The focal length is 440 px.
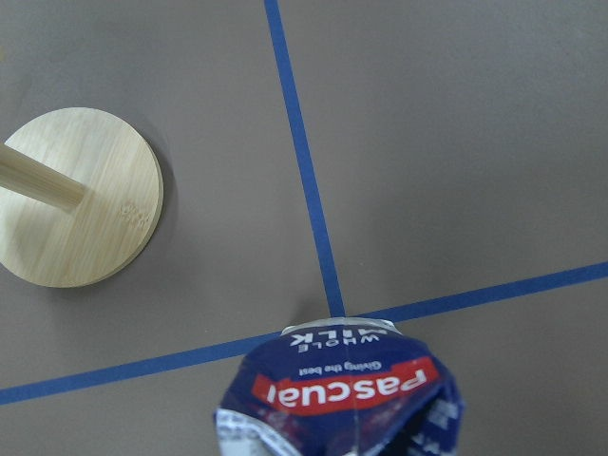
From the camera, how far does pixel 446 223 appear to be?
1.012 feet

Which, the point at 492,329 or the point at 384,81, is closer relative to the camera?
the point at 492,329

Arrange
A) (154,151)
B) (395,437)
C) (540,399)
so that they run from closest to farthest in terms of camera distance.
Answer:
(395,437), (540,399), (154,151)

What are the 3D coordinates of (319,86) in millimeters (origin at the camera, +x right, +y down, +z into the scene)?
(11, -107, 329)

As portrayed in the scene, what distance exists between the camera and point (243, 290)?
0.31 m

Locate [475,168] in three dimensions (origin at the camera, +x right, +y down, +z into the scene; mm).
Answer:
(121, -44, 314)

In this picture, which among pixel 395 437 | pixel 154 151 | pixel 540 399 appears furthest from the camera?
pixel 154 151

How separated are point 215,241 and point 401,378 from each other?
208mm

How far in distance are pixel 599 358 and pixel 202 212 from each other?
0.939ft

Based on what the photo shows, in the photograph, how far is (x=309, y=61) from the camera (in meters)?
0.33

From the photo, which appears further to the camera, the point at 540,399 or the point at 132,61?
the point at 132,61

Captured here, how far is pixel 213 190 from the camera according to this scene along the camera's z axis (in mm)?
320

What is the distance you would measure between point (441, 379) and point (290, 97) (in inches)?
9.97

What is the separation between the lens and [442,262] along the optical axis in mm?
304

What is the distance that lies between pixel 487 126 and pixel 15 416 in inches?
15.26

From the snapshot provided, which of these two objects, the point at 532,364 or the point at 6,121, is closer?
the point at 532,364

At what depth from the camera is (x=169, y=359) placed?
0.990ft

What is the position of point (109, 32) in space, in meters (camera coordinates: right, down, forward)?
(-0.152, -0.155, 0.344)

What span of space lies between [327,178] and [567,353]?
199mm

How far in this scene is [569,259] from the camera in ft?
0.99

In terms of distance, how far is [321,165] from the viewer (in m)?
0.32

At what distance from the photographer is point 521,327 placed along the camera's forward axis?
0.29 m

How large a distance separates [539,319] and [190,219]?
24.9cm
